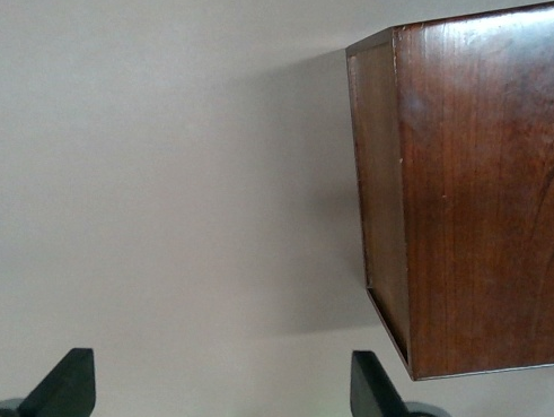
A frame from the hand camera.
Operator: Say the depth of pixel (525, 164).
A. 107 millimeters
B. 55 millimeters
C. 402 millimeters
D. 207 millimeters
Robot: C
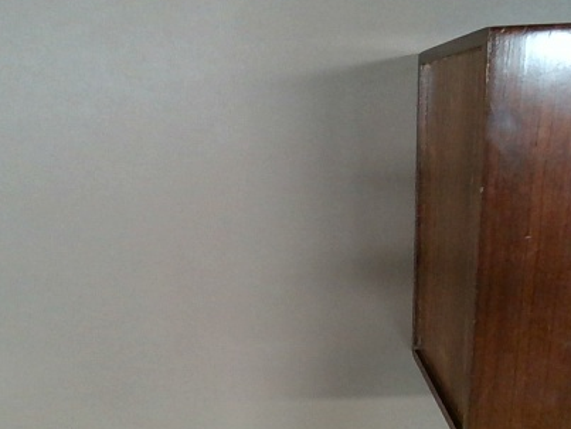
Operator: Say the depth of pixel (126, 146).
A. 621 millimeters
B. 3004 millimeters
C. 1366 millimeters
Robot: A
